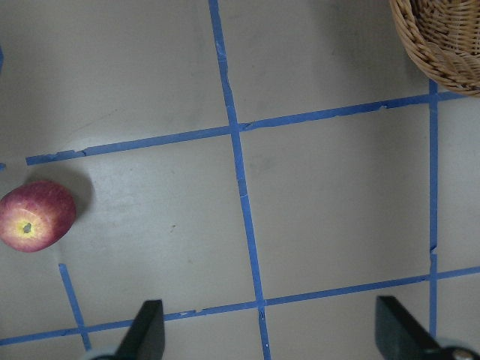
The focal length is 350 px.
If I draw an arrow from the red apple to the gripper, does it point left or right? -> right
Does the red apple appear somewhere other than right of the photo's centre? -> yes
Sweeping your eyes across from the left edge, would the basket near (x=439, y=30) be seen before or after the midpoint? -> after
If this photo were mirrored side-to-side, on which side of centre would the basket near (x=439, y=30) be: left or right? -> left
